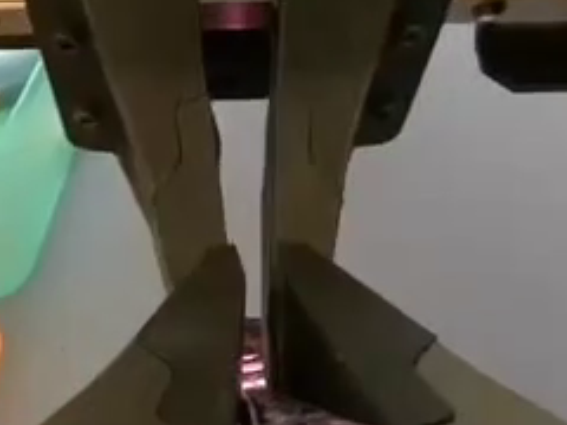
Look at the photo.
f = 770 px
**Question:** Where along the depth axis is the spot at pixel (142, 38), counting from the camera in meters? Answer in JSON.
**Answer:** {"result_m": 0.123}

**Question:** Where along the depth axis is the spot at pixel (230, 374), counting from the camera in meters? Answer in JSON.
**Answer:** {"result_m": 0.069}

**Question:** Where along the depth axis is the spot at pixel (284, 232), counting from the camera in meters? Answer in JSON.
**Answer:** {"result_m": 0.116}

**Question:** Where along the depth axis is the spot at pixel (565, 277), counting from the camera in meters? Answer in JSON.
**Answer:** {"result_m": 0.296}

**Question:** Where along the depth axis is the spot at pixel (81, 175), counting from the camera in meters? Answer in JSON.
**Answer:** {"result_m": 0.458}

**Question:** Where along the depth axis is the spot at pixel (107, 126), counting from the camera in meters? Answer in JSON.
**Answer:** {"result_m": 0.138}

